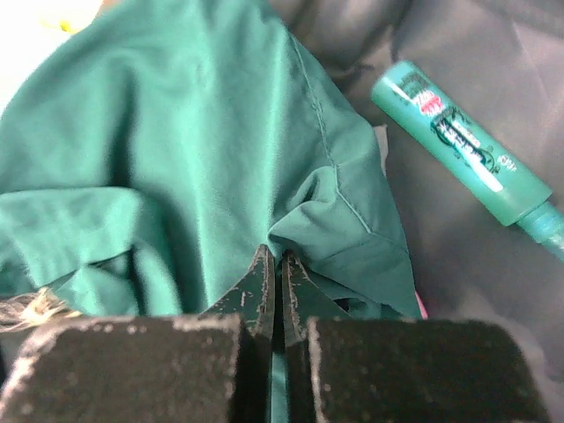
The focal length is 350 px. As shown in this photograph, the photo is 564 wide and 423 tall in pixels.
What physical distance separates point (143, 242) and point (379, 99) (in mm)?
189

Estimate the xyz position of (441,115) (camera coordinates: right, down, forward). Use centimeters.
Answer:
(10.3, -6.6, 22.6)

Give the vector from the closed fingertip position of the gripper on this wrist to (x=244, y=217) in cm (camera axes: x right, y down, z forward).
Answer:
(-1.6, -1.9, 0.4)

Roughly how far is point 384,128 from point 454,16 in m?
0.080

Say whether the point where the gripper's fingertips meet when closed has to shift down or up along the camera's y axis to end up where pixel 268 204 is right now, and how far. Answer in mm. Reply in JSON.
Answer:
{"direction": "up", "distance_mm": 24}

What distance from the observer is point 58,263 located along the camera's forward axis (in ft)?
0.723

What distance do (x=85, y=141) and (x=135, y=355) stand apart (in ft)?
0.658

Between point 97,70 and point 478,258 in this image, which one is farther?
point 478,258

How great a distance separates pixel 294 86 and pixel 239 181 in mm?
49

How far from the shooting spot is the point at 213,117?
0.157 meters

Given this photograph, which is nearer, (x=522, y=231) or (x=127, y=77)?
(x=127, y=77)

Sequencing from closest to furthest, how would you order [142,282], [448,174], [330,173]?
[330,173]
[142,282]
[448,174]

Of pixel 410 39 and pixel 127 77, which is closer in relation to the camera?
pixel 127 77

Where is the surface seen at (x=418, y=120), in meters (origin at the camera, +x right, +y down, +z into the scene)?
(0.090, -0.065, 0.233)

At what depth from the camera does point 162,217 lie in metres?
0.206

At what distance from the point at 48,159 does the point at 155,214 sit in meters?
0.071

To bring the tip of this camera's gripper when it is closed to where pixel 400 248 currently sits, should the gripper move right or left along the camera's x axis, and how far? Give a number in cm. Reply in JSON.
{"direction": "right", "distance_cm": 5.4}

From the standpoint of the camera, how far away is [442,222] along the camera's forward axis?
0.230 meters

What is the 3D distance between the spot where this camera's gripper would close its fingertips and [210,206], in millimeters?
39

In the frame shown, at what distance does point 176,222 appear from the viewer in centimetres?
20.5

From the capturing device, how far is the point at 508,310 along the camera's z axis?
0.199 metres

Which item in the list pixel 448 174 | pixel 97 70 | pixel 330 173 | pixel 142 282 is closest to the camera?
pixel 330 173

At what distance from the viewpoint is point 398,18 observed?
0.806 feet

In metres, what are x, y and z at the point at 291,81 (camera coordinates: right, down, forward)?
(0.003, -0.059, 0.153)

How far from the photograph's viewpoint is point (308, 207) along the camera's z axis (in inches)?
5.45

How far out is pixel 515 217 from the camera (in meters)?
0.208

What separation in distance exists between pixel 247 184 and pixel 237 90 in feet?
0.147
